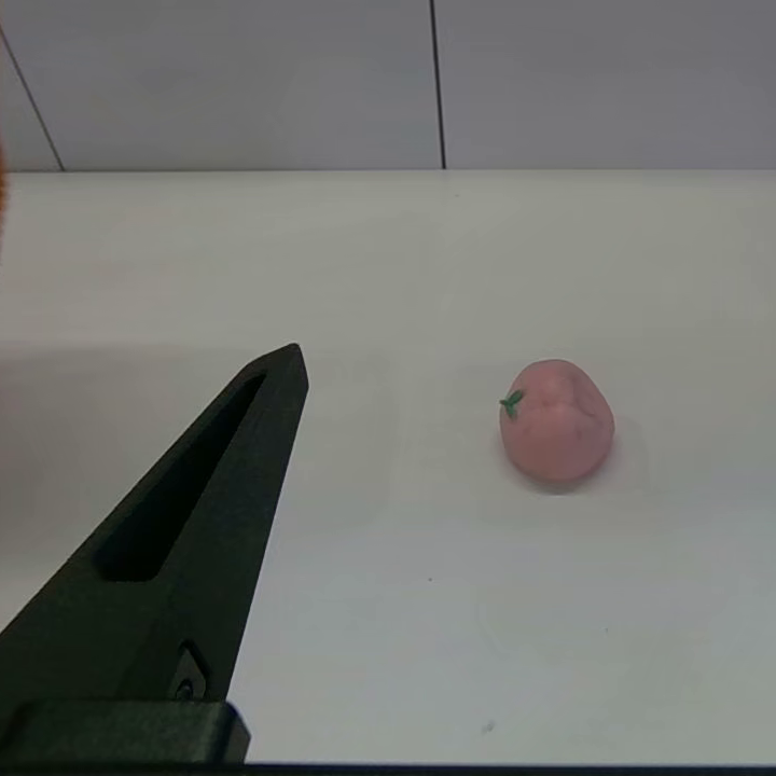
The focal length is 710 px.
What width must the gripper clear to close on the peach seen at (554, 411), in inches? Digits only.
3.1
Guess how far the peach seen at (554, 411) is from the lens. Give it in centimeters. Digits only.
44.2
